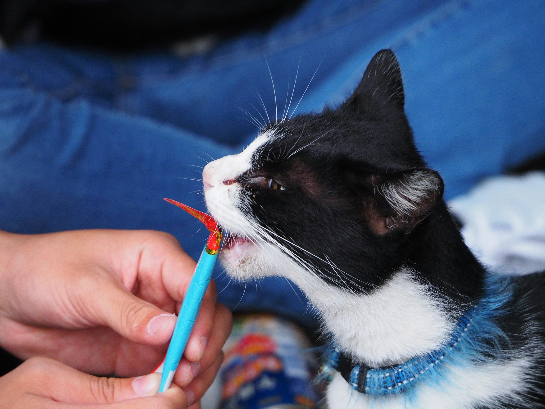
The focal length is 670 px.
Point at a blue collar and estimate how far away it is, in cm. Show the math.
Position in the image: (397, 372)
Edges: (326, 380), (470, 342)
Span in pixels = sqrt((470 - 326)^2 + (380 - 342)^2) = 149 px
Physical span ≈ 5.8 cm
Depth = focal length * physical span / span in pixels = 670 * 5.8 / 149 = 26.1 cm
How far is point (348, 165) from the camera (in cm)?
25.9
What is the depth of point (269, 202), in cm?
26.8
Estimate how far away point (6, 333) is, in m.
0.297
